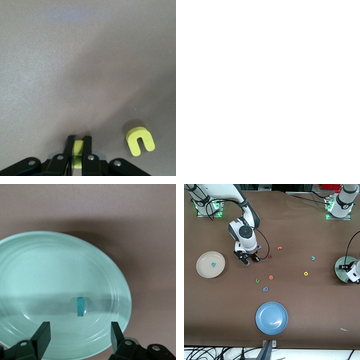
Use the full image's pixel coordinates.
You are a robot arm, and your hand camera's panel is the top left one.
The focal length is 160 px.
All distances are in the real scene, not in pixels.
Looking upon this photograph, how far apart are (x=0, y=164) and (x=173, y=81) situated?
0.19 meters

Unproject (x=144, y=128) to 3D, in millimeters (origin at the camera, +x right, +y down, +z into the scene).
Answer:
(55, 39, 153)

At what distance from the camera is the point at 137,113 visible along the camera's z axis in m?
0.15

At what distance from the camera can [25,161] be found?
0.364 ft

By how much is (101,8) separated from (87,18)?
15 millimetres

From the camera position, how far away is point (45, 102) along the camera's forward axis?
0.512 feet

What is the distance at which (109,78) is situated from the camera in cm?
15.2

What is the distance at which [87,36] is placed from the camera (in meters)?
0.15

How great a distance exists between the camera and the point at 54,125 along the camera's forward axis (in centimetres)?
15.8

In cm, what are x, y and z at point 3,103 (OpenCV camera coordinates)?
(-8.2, 1.5, 15.8)

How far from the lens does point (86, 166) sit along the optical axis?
10.9 centimetres

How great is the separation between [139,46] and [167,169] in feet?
0.41

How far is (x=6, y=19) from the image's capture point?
0.488 feet

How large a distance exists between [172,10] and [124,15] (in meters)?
0.04
